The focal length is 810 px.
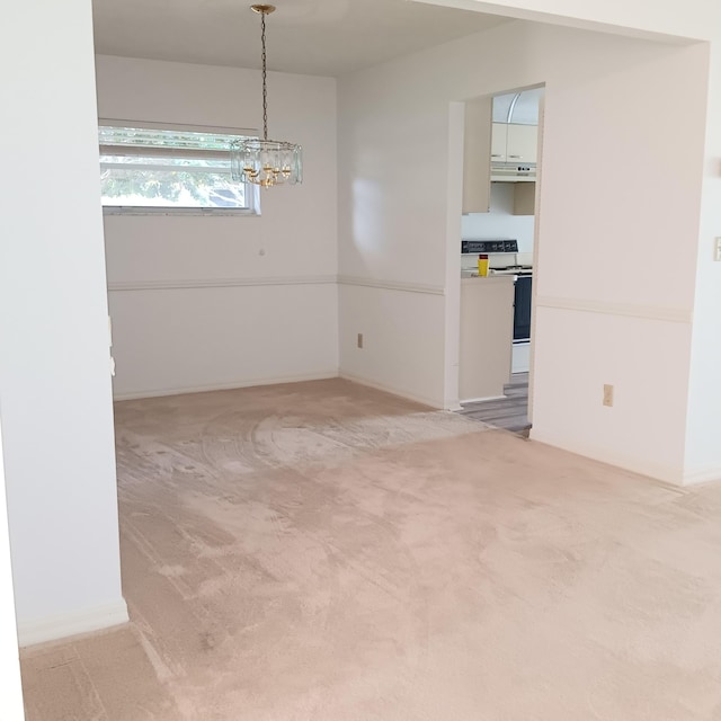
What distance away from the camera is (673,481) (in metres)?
3.96

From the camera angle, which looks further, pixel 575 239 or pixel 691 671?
pixel 575 239

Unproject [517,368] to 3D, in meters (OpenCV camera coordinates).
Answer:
(1.31, 0.07, 6.78)

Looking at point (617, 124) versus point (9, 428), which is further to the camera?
point (617, 124)

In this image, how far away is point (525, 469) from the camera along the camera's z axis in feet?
13.8

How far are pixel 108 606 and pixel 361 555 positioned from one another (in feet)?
3.16

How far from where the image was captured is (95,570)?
2.59 meters

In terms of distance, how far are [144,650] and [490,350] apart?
384 cm

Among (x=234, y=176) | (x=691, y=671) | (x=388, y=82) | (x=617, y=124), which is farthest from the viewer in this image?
(x=388, y=82)

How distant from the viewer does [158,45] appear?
17.3 feet

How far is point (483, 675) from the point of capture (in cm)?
231

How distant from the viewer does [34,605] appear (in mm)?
2516

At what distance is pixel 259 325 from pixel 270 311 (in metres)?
0.14

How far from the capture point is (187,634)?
256cm

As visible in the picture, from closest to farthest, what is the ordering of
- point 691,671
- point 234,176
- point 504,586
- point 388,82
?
point 691,671 < point 504,586 < point 234,176 < point 388,82

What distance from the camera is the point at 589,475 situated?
4.10 meters

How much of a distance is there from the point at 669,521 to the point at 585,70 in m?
2.34

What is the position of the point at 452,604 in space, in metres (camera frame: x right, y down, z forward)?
(0.31, 0.82, 2.73)

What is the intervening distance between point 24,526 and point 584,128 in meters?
3.33

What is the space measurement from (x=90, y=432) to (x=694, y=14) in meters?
3.04

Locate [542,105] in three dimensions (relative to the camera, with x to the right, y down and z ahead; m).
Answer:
(1.04, -1.45, 4.63)

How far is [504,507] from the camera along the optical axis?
3.65 m

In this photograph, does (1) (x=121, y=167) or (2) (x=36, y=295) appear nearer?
(2) (x=36, y=295)
